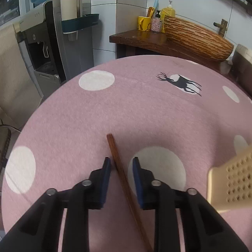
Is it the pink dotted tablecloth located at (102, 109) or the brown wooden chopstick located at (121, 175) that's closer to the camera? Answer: brown wooden chopstick
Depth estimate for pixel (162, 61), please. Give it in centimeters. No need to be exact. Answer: 28
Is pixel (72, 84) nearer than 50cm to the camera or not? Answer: Yep
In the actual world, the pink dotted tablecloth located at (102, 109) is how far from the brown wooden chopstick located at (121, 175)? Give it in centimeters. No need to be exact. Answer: 10
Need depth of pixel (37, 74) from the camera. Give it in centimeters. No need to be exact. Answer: 56
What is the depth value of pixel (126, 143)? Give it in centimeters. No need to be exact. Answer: 14
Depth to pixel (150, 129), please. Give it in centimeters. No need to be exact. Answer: 16
